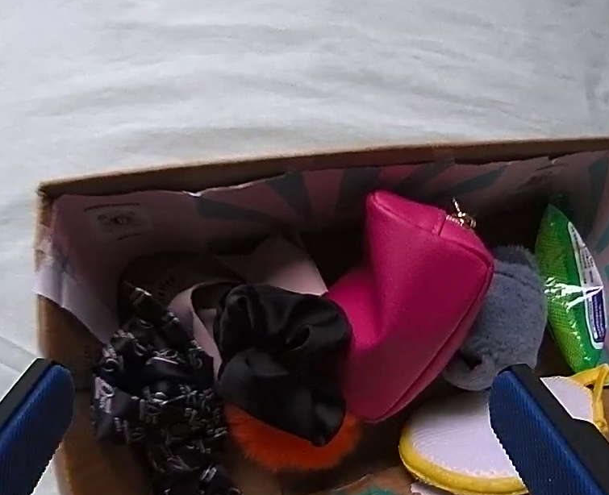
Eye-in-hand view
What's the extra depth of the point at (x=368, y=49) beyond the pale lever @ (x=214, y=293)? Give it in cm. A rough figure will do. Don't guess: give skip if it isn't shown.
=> skip
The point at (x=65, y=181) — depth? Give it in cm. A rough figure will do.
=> 18 centimeters.
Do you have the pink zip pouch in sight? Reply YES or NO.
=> YES.
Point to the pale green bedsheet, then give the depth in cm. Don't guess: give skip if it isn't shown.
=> (x=121, y=14), 31 centimeters
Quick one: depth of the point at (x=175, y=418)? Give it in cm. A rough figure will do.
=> 20 centimeters.
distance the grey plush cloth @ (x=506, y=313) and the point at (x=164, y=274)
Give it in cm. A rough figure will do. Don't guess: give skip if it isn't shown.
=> 18 centimeters.
